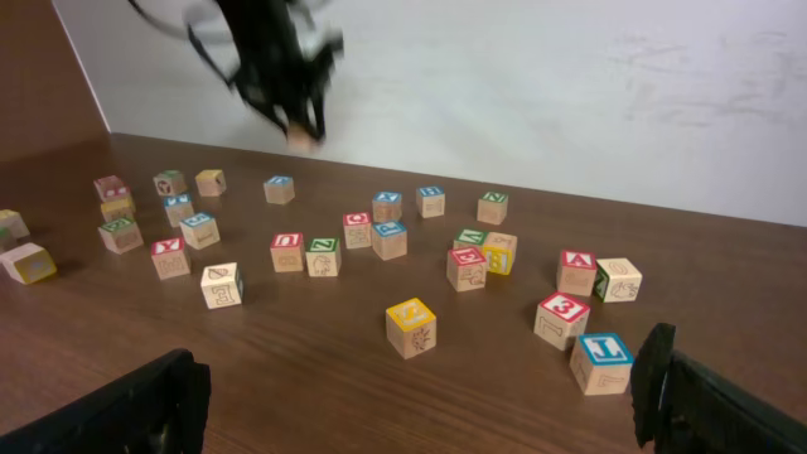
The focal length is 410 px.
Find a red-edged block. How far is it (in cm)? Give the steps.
Pixel: (561, 317)
Edges: (549, 342), (571, 298)
Apparent size = sqrt((571 - 549)**2 + (342 - 298)**2) = 49 px
True size ~ 4.0 cm
Depth = focal length * true size / apparent size = 410 * 4.0 / 49 = 33.5 cm
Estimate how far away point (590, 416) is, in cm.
27.8
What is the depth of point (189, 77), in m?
0.78
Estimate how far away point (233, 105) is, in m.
0.77
